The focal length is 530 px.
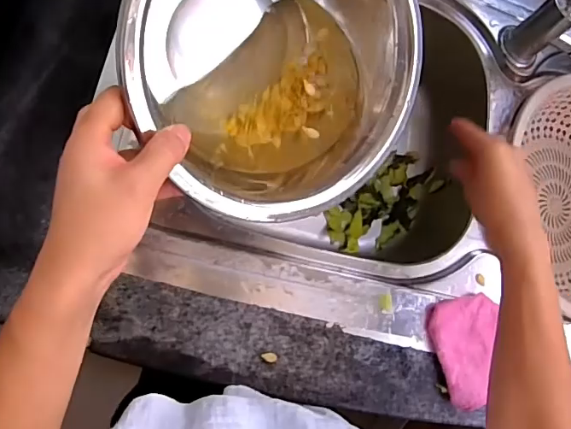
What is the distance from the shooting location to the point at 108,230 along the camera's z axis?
0.877 feet

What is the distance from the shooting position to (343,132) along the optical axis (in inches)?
17.22

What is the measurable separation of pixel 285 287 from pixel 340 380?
11.0 cm

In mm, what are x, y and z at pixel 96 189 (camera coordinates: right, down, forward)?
(-100, -13, 265)

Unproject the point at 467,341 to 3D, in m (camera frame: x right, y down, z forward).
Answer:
(0.193, 0.132, 0.516)

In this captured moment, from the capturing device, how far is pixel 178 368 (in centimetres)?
47.4

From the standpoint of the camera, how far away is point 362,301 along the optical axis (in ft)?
1.65

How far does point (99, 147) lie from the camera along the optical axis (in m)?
0.28

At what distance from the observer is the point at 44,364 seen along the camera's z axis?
26.5 cm

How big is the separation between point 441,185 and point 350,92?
30.1 cm

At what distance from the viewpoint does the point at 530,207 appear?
408 millimetres

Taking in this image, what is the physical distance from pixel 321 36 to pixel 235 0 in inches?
5.00

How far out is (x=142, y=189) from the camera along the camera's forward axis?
0.904 feet

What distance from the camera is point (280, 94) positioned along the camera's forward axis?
0.44 meters

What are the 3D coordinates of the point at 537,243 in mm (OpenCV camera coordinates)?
(206, 24, 391)
